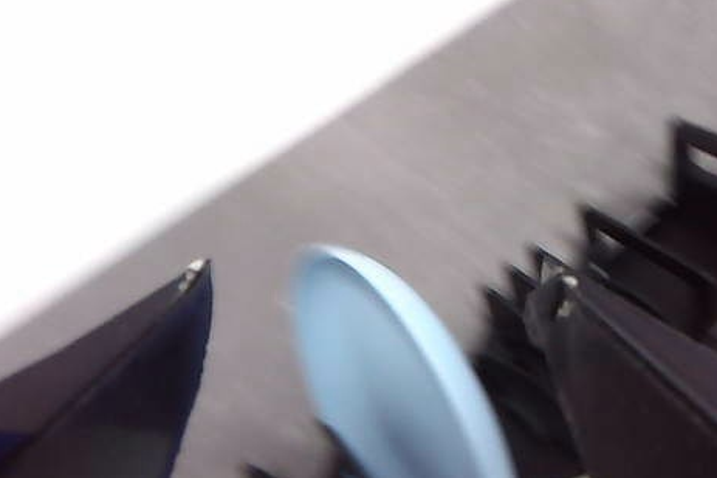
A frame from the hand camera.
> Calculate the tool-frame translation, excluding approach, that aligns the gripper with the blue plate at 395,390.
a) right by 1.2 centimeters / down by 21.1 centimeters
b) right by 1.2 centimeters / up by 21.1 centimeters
a) right by 1.2 centimeters / down by 21.1 centimeters
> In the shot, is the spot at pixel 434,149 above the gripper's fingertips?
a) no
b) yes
b) yes
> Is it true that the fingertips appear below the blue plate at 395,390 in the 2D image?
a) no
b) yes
a) no
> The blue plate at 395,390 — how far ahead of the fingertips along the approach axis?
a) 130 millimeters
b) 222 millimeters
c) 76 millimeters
b) 222 millimeters
